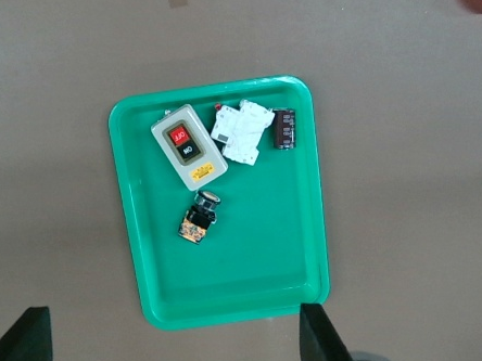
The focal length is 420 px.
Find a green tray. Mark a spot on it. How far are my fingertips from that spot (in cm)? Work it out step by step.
Where the fingertips would meet: pixel (177, 313), depth ≈ 16.4 cm
Green tray: pixel (259, 263), depth ≈ 60.6 cm
Forward = object depth - fingertip depth = 60.6 - 16.4 = 44.2 cm
Right of the fingertips ≈ 9.1 cm
Down from the fingertips ≈ 9.6 cm
Total distance = √(forward² + right² + down²) = √(44.2² + 9.1² + 9.6²) = 46.1 cm
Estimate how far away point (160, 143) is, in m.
0.526
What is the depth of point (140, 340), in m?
0.630
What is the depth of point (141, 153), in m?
0.574
